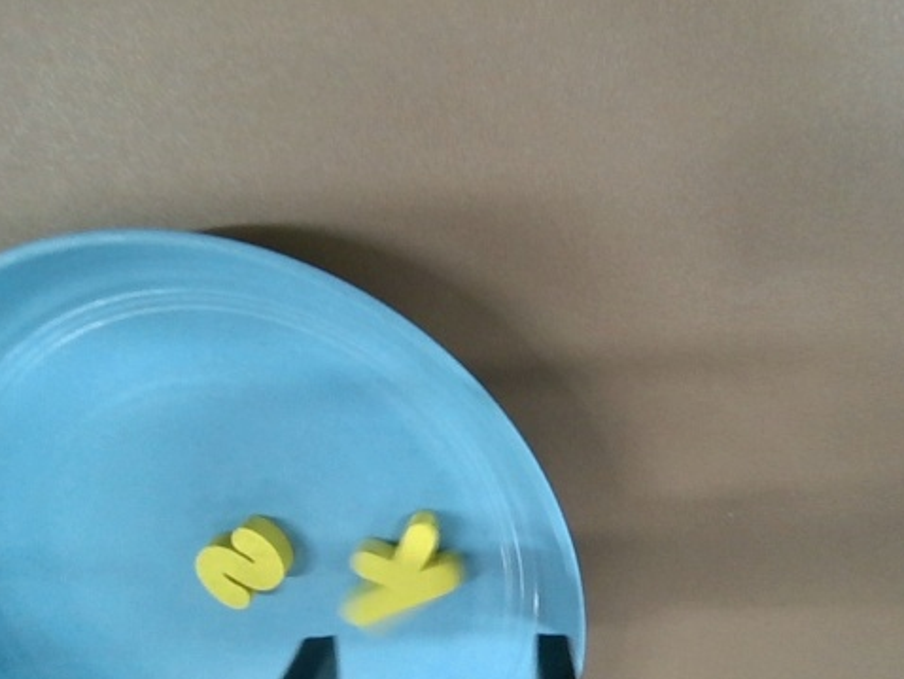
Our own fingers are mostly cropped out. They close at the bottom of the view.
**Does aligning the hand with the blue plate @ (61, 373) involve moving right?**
No

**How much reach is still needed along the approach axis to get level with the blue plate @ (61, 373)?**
27 mm

